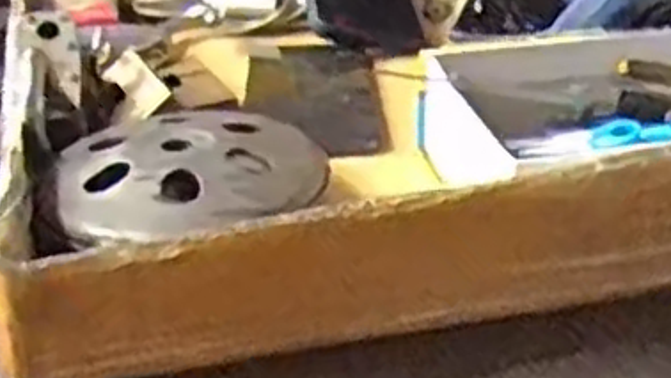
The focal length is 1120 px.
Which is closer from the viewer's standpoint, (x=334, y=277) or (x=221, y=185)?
(x=334, y=277)

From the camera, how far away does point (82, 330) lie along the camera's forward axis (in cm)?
41.5

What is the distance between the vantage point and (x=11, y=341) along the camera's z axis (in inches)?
16.21

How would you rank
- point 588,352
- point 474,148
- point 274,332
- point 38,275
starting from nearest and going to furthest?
point 38,275
point 274,332
point 588,352
point 474,148

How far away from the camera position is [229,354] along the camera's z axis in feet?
1.45

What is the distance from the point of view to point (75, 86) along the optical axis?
22.26 inches

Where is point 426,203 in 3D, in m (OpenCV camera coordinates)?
(0.035, 0.005, 0.428)

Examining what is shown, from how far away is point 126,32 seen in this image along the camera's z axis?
27.33 inches

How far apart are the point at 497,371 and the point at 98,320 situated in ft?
0.57

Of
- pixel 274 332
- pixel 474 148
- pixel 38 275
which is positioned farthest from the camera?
pixel 474 148

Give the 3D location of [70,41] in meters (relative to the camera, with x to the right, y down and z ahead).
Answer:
(-0.136, -0.076, 0.574)

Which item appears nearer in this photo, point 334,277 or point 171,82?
point 334,277

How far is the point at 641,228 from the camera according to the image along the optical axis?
45.9 centimetres

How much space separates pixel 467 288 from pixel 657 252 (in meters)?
0.08

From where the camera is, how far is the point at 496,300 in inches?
18.19

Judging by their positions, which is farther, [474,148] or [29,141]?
[474,148]

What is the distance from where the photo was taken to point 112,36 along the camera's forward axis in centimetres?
66.4

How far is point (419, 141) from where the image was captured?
567 millimetres

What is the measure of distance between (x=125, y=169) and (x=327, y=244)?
0.359 ft

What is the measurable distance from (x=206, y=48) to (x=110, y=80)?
0.439 feet

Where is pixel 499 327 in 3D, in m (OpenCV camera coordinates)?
(0.069, 0.058, 0.470)

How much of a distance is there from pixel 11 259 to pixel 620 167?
23.6 cm
